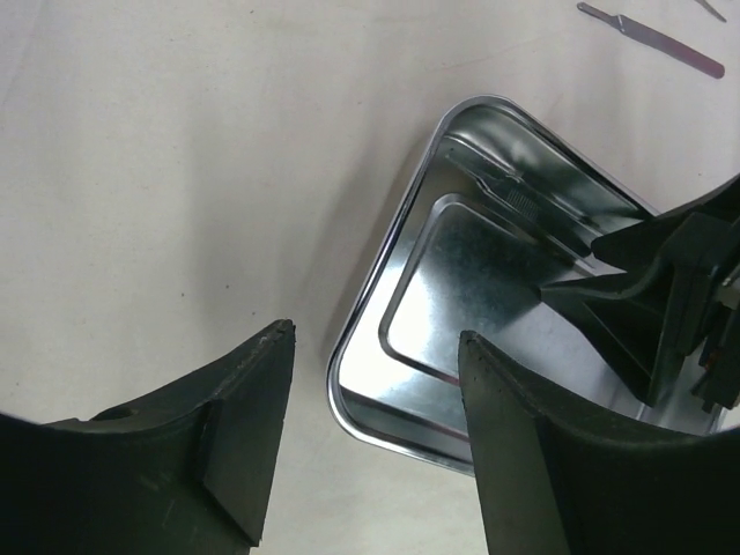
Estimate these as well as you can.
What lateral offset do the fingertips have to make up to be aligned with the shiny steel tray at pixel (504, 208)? 6.9 cm right
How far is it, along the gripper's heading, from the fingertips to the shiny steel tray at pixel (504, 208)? 11.0 cm
